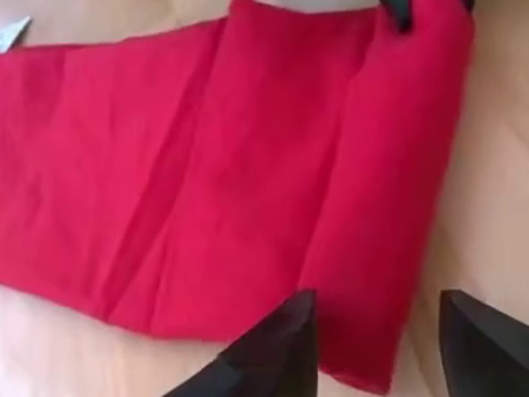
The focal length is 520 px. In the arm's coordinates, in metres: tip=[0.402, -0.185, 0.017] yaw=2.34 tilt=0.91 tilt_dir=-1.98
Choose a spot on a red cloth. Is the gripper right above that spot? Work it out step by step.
Red cloth: pixel (178, 175)
Spot straight below the gripper: (429, 356)
Error right in the image ≈ -0.091 m
Error up in the image ≈ 0.077 m
Image right, in the arm's axes = (cos(yaw), sin(yaw)) = (cos(2.34), sin(2.34)) = (-0.696, 0.718)
Image up, in the arm's axes = (-sin(yaw), cos(yaw)) = (-0.718, -0.696)
Move = error right × image right + error up × image up = -0.091 × (-0.696, 0.718) + 0.077 × (-0.718, -0.696) = (0.008, -0.119) m
New position = tip + move = (0.402, -0.185) + (0.008, -0.119) = (0.410, -0.304) m
Length of the move = √(0.008² + (-0.119)²) = 0.119 m
Lined up (within 0.02 m)? 0.119 ≥ 0.02, so no
